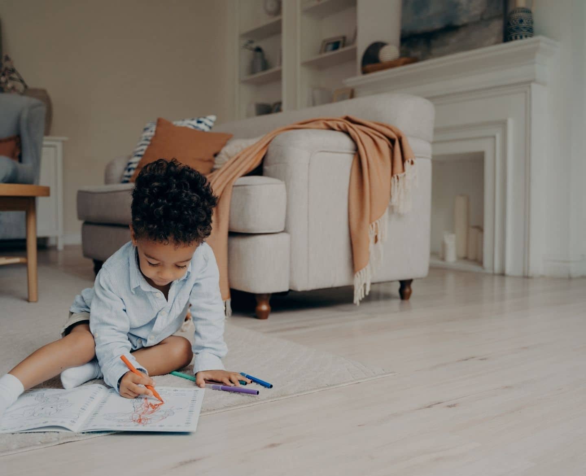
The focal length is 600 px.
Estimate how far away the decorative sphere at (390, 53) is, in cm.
387.7
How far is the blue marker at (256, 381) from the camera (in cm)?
118.4
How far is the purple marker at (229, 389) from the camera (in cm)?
114.7
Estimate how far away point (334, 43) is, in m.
4.76
